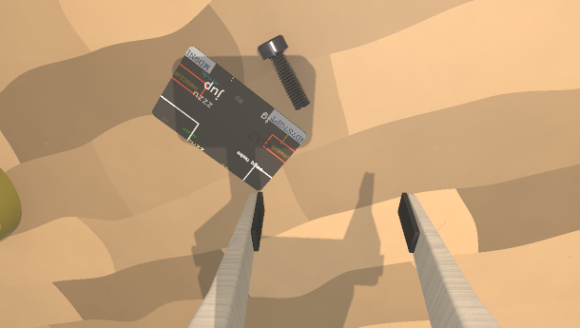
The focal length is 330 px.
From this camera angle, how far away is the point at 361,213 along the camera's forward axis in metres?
0.216

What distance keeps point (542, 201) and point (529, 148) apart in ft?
0.122

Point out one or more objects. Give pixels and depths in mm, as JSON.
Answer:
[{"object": "bolt", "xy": [284, 70], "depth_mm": 173}, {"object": "card", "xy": [227, 120], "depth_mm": 203}]

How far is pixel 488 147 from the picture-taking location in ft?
0.601

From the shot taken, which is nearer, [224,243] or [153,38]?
[153,38]

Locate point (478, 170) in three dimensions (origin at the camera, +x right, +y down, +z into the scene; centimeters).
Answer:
(11.3, 0.4, 19.0)

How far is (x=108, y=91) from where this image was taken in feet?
0.685

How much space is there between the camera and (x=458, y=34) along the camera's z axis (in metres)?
0.160

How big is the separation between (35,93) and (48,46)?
0.117 ft

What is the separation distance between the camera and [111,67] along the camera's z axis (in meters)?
0.201

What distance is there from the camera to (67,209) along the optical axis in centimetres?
25.9

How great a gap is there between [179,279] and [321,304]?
11.6 centimetres

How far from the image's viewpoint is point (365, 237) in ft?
0.735

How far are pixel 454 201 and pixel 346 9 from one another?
5.24 inches

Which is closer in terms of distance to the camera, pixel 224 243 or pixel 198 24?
pixel 198 24

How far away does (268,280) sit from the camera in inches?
10.09

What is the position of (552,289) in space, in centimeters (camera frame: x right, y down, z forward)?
(17.8, 8.5, 21.7)
